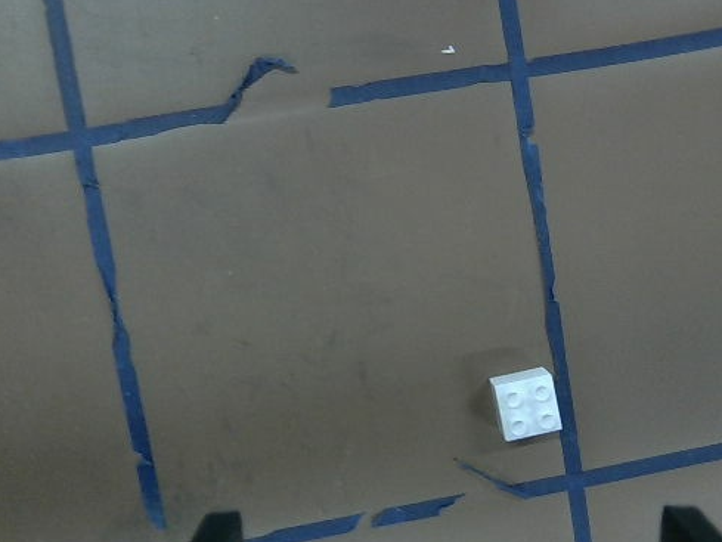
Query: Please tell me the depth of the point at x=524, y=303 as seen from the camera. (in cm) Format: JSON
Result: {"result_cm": 38.4}
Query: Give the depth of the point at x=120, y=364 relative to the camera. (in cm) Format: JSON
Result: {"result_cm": 38.0}
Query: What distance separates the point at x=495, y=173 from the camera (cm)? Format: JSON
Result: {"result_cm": 37.8}
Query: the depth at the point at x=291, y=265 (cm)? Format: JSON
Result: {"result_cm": 37.9}
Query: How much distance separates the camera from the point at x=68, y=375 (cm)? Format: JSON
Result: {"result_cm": 38.0}
